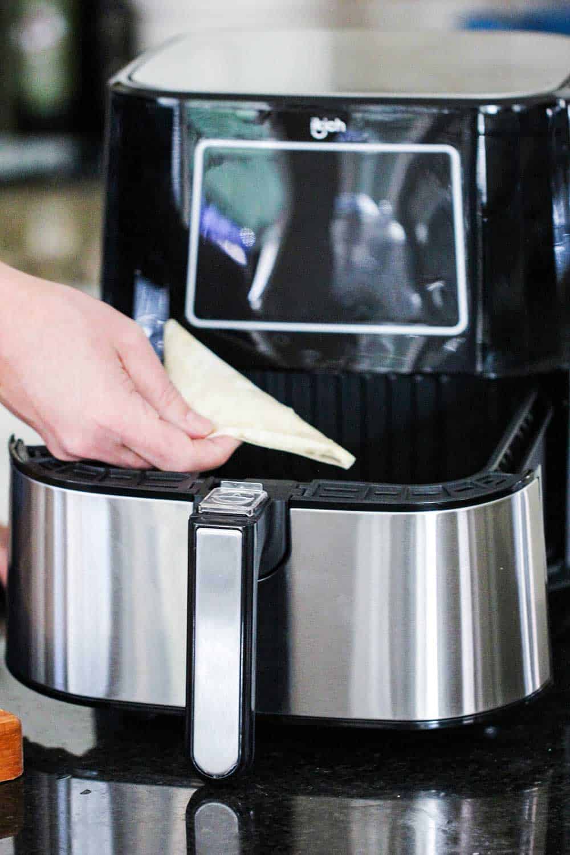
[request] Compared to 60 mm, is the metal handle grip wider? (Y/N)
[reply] N
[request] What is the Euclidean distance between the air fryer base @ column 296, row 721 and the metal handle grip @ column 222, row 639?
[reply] roughly 79 mm
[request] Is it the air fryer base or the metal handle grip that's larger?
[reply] the air fryer base
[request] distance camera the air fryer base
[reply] roughly 924 mm
